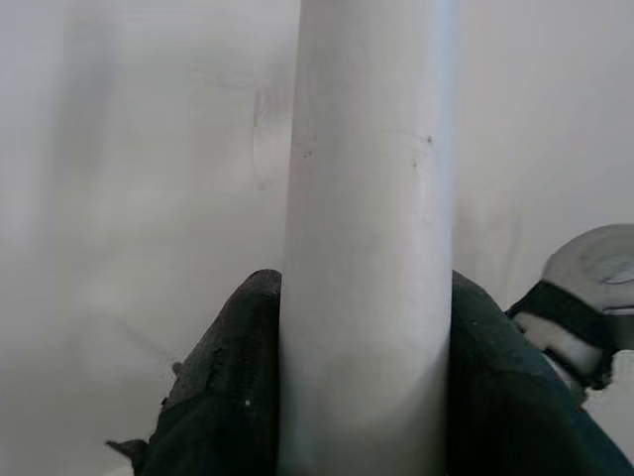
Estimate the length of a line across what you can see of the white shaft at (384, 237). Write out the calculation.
Actual span ~ 2.8 cm
Edge pixels: (286, 236), (449, 239)
Apparent span = sqrt((449 - 286)**2 + (239 - 236)**2) = 163 px
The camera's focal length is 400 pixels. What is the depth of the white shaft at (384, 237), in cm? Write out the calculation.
Distance from the camera = focal length * actual span / apparent span = 400 * 2.8 / 163 = 6.9 cm
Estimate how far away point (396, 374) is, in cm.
6.2
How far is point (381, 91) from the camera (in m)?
0.065
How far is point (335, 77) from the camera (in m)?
0.067
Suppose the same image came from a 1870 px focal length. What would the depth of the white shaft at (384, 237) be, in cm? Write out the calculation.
Distance from the camera = focal length * actual span / apparent span = 1870 * 2.8 / 163 = 32.1 cm
